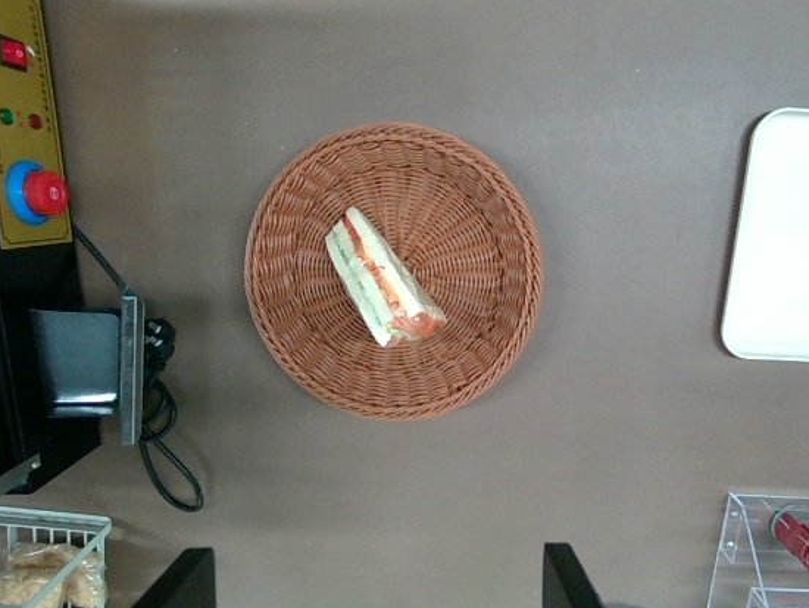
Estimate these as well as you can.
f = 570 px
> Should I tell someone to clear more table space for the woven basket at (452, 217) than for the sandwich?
Yes.
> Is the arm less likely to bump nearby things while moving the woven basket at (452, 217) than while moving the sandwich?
No.
